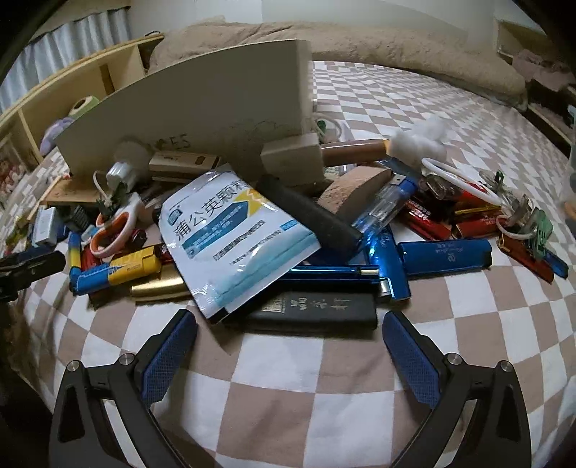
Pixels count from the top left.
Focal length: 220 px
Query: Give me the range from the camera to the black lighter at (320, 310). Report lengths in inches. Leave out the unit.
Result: 4.1
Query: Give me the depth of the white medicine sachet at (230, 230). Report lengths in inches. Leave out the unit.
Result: 4.7
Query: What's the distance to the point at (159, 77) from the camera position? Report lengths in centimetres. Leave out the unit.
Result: 10.2
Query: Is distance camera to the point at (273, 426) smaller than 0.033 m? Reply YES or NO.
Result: NO
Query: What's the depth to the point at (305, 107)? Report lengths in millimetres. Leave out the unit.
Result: 137
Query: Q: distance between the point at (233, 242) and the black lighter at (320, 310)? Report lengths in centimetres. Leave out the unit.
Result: 5.6
